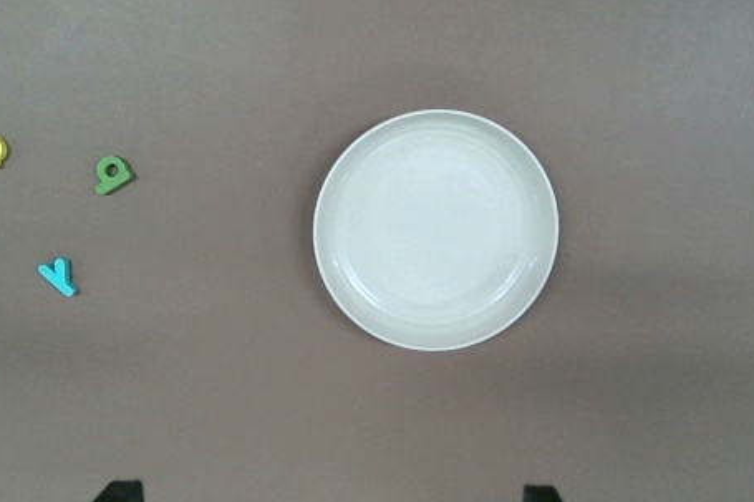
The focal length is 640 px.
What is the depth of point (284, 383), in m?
0.573
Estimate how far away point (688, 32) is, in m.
0.508
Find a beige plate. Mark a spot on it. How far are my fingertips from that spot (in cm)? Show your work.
Where the fingertips would meet: pixel (339, 499), depth ≈ 16.4 cm
Beige plate: pixel (438, 231), depth ≈ 53.9 cm
Forward = object depth - fingertip depth = 53.9 - 16.4 = 37.5 cm
Right of the fingertips ≈ 5.8 cm
Down from the fingertips ≈ -8.9 cm
Straight-line distance = √(forward² + right² + down²) = √(37.5² + 5.8² + (-8.9)²) = 39.0 cm
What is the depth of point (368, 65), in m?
0.512
